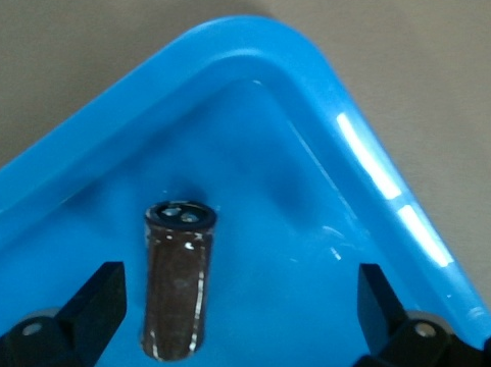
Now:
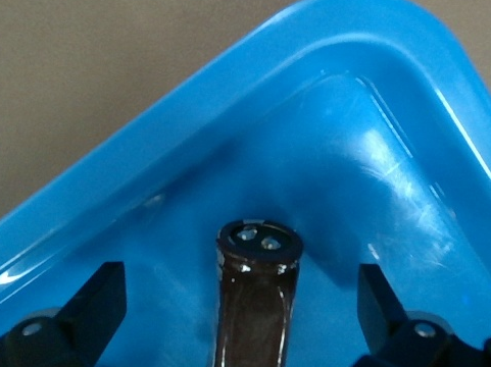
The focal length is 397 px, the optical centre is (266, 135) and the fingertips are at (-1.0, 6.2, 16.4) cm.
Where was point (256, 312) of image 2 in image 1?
[177, 272]
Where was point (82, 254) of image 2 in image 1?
[29, 233]
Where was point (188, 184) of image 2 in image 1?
[123, 168]
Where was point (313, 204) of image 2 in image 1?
[228, 185]
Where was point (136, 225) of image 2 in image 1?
[78, 205]
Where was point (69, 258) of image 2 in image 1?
[18, 238]
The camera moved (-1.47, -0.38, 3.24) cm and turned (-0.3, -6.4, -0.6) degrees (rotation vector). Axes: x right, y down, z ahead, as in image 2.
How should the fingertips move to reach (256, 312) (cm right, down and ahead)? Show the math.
Same point in image 1: (177, 272)
Lens distortion: small
Without the rotation = (177, 272) rotated by (0.3, 6.4, 0.6) degrees = (221, 266)
Parallax in y = 266 - 312 = -46 px
Pixels from centre = 266 - 135 = 131 px
Depth = (focal length · move down - pixels from centre · move ahead) / parallax = (397 · (-0.38) - 131 · 3.24) / (-46) = (-150.86 - 424.44) / (-46) = -575.3 / (-46) = 12.5 cm
Right of the camera = (x - centre x) · depth / focal length = (256 - 266) · 12.5 / 397 = -0.3 cm
Down from the camera = (y - centre y) · depth / focal length = (312 - 135) · 12.5 / 397 = 5.6 cm
Offset = (right, down, depth) - fingertips = (-0.3, 5.6, 12.5) - (-1.0, 6.2, 16.4) = (0.7, -0.6, -3.9) cm
Would the fingertips close on that exact spot? maybe
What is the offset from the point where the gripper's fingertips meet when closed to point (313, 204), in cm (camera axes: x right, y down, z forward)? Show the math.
Same point in image 1: (228, 185)
Lens distortion: small
Without the rotation = (228, 185) rotated by (0.3, 6.4, 0.6) degrees = (272, 183)
Parallax in x = 272 - 313 = -41 px
Pixels from centre = 272 - 266 = 6 px
Depth = (focal length · move right - pixels from centre · move ahead) / parallax = (397 · (-1.47) - 6 · 3.24) / (-41) = (-583.59 - 19.44) / (-41) = -603.03 / (-41) = 14.7 cm
Right of the camera = (x - centre x) · depth / focal length = (313 - 266) · 14.7 / 397 = 1.7 cm
Down from the camera = (y - centre y) · depth / focal length = (204 - 135) · 14.7 / 397 = 2.6 cm
Offset = (right, down, depth) - fingertips = (1.7, 2.6, 14.7) - (-1.0, 6.2, 16.4) = (2.7, -3.6, -1.7) cm
Would the fingertips close on that exact spot? no
